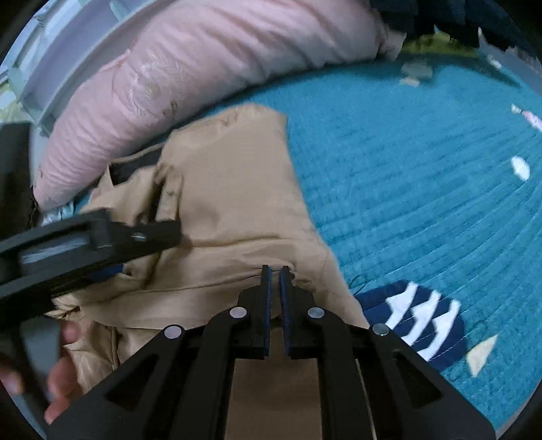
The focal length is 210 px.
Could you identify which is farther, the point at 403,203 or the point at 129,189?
the point at 129,189

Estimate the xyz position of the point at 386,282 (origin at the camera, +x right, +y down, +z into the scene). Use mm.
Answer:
(85, 46, 133)

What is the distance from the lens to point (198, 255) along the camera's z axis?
0.485 ft

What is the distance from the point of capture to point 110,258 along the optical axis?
84 millimetres

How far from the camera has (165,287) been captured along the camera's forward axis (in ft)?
0.464

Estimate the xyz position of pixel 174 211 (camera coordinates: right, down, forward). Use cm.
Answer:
(-8.5, -0.9, 17.2)

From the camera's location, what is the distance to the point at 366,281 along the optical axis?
0.458 ft

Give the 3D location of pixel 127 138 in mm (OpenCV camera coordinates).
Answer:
(-280, -161, 315)

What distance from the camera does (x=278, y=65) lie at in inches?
11.04

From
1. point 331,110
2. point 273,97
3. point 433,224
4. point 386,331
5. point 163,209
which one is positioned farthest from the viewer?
point 273,97

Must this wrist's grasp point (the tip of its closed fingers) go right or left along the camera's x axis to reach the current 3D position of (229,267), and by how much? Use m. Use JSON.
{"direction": "left", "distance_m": 0.029}

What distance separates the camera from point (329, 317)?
71 millimetres

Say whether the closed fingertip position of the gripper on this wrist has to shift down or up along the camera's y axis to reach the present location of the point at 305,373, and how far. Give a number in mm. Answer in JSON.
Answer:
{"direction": "down", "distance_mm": 50}

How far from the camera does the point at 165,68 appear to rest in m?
0.241

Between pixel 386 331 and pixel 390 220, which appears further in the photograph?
pixel 390 220

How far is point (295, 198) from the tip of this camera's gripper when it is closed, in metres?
0.061

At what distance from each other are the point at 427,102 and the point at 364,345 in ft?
1.084

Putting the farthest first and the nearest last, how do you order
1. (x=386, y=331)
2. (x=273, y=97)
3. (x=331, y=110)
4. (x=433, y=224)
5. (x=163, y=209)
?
(x=273, y=97) > (x=331, y=110) > (x=163, y=209) > (x=433, y=224) > (x=386, y=331)

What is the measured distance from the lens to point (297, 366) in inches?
3.85

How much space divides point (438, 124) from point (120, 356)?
1.383ft

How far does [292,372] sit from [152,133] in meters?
0.421

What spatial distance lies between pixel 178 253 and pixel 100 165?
39.4cm

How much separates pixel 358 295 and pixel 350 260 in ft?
0.095

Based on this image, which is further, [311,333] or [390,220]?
[390,220]

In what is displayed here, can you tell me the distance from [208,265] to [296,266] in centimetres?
6.1

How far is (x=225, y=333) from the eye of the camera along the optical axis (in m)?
0.063

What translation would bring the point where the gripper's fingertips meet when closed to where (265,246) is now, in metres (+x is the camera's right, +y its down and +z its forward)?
(-0.005, -0.020, 0.006)
